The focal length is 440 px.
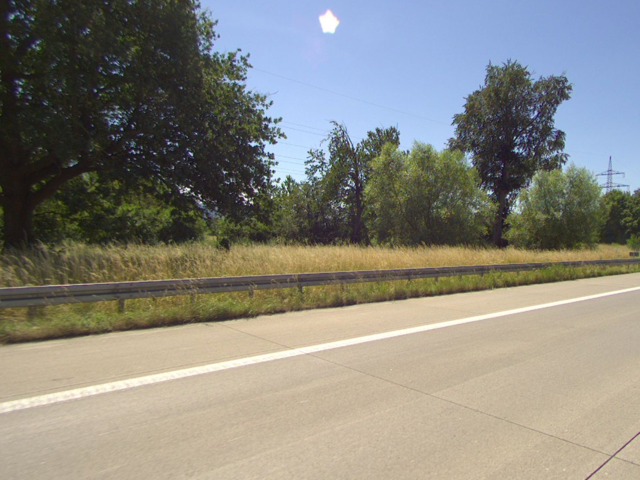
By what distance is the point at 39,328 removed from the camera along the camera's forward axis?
22.8ft

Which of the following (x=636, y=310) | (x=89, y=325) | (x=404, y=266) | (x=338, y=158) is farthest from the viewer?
(x=338, y=158)

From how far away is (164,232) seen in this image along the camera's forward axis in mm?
43445

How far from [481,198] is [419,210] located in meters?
6.20

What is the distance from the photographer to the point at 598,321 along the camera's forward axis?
7.97m

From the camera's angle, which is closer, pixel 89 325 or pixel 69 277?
pixel 89 325

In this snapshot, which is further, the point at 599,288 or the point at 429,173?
the point at 429,173

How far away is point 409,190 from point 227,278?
81.1 feet

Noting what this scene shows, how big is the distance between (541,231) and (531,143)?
1440 centimetres

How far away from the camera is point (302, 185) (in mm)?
49888

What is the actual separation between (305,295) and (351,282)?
1714 millimetres

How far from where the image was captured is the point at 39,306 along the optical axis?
757cm

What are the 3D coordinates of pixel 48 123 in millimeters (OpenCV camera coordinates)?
(-7222, -2995, 12111)

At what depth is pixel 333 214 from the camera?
160 feet

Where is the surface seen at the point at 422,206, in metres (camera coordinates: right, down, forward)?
(7.72, -2.40, 32.48)

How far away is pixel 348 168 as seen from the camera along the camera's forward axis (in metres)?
43.6

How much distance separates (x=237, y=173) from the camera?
1729 cm

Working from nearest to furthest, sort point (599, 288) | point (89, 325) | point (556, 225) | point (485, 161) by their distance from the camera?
point (89, 325), point (599, 288), point (556, 225), point (485, 161)

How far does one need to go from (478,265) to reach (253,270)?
832cm

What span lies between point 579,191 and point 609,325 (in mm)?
34312

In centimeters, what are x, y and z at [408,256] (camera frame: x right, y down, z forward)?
(313, 56, 1527)

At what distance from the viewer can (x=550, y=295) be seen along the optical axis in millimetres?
12077
